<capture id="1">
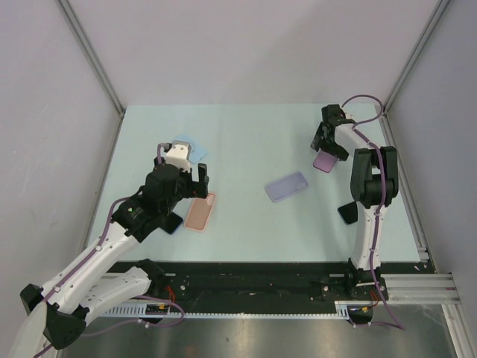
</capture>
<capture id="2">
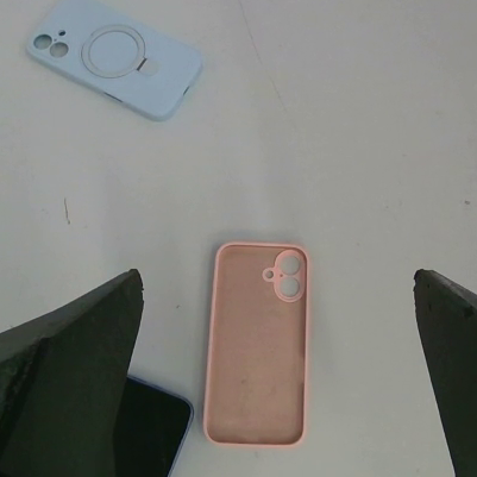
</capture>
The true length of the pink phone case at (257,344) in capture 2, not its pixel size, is 151 mm.
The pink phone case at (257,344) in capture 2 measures 76 mm across.
